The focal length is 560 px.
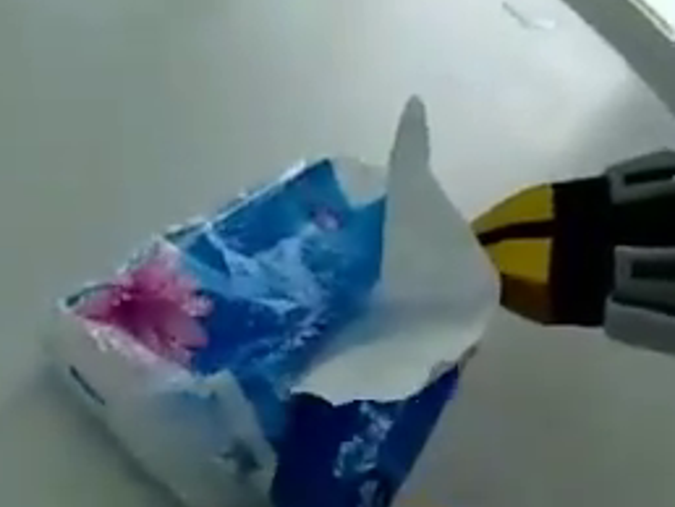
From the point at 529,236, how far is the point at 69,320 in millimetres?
157

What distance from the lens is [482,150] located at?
0.339 metres

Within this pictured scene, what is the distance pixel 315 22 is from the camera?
0.327m

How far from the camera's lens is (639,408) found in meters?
0.259

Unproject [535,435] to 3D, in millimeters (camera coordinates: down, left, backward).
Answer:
(75, -83, -214)

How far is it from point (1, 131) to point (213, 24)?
139mm

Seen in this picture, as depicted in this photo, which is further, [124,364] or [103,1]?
[103,1]

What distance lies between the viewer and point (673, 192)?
0.178 metres

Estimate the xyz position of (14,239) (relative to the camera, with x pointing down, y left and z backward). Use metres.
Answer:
(-0.005, 0.104, -0.159)

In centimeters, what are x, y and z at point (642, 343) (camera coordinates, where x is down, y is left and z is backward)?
(3.0, -10.3, -16.5)

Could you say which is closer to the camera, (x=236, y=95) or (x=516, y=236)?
(x=516, y=236)

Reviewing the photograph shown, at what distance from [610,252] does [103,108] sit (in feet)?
0.662

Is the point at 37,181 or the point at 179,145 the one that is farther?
the point at 179,145

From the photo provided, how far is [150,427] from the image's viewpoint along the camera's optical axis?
0.116 m

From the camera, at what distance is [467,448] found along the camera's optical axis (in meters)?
0.195

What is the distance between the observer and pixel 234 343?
125 millimetres

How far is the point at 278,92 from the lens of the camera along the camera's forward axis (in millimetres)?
265

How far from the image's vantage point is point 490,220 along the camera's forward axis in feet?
0.671

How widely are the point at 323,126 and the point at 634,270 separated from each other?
0.519 ft

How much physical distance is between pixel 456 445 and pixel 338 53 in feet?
0.751

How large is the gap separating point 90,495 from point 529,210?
174 mm

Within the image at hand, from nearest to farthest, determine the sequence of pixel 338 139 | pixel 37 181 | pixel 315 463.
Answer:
1. pixel 315 463
2. pixel 37 181
3. pixel 338 139

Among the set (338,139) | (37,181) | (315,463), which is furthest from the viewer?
(338,139)
